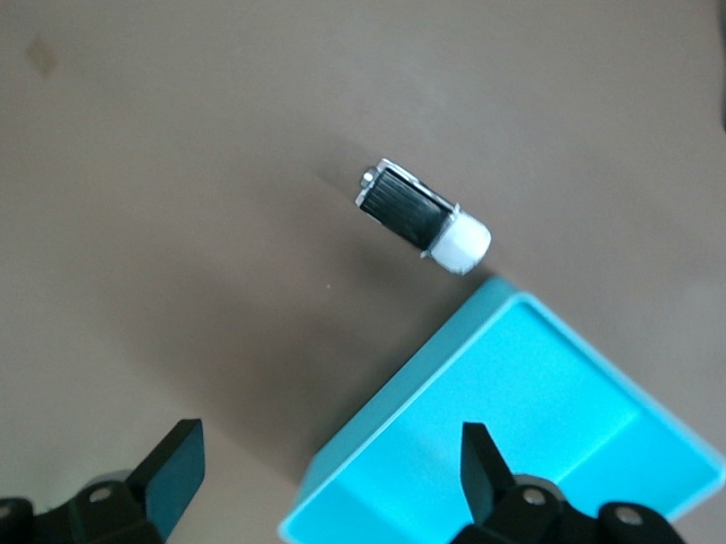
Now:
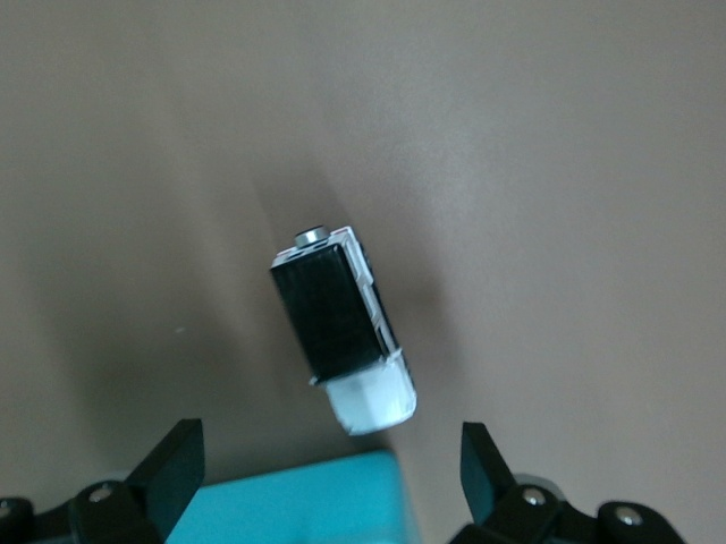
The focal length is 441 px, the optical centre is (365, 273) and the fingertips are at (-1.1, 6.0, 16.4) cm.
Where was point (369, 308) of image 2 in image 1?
[425, 189]
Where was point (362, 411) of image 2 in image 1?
[461, 256]
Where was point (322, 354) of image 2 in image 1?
[416, 234]
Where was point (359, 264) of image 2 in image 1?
[403, 173]
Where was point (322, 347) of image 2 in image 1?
[414, 230]
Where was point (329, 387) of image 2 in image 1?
[433, 253]
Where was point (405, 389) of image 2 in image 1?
[476, 226]
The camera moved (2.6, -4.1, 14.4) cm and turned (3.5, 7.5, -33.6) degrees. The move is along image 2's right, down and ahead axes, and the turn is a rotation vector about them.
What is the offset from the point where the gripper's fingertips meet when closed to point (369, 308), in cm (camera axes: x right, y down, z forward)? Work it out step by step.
Match in image 1: (425, 189)
Lens distortion: small
With the camera's turn undone = (425, 189) rotated by (-3.5, -7.5, 33.6) degrees = (398, 246)
Disparity in y = 246 - 308 = -62 px
Pixels from centre = 246 - 273 = -27 px
Depth = (focal length * move down - pixels from centre * move ahead) / disparity = (441 * (-4.1) - (-27) * 14.4) / (-62) = (-1808.1 - (-388.8)) / (-62) = -1419.3 / (-62) = 22.9 cm
Right of the camera = (x - centre x) * depth / focal length = (369 - 365) * 22.9 / 441 = 0.2 cm
Down from the camera = (y - centre y) * depth / focal length = (308 - 273) * 22.9 / 441 = 1.8 cm
From the fingertips = (right, down, depth) - fingertips = (0.2, 1.8, 22.9) - (-1.1, 6.0, 16.4) = (1.3, -4.2, 6.5) cm
Between the fingers? no
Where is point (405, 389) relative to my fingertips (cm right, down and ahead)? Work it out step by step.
Match in image 1: (476, 226)
Lens distortion: small
With the camera's turn undone = (476, 226) rotated by (-3.5, -7.5, 33.6) degrees = (419, 304)
Disparity in y = 304 - 389 = -85 px
Pixels from centre = 304 - 273 = 31 px
Depth = (focal length * move down - pixels from centre * move ahead) / disparity = (441 * (-4.1) - 31 * 14.4) / (-85) = (-1808.1 - 446.4) / (-85) = -2254.5 / (-85) = 26.5 cm
Right of the camera = (x - centre x) * depth / focal length = (405 - 365) * 26.5 / 441 = 2.4 cm
Down from the camera = (y - centre y) * depth / focal length = (389 - 273) * 26.5 / 441 = 7.0 cm
From the fingertips = (right, down, depth) - fingertips = (2.4, 7.0, 26.5) - (-1.1, 6.0, 16.4) = (3.5, 1.0, 10.1) cm
Between the fingers? no
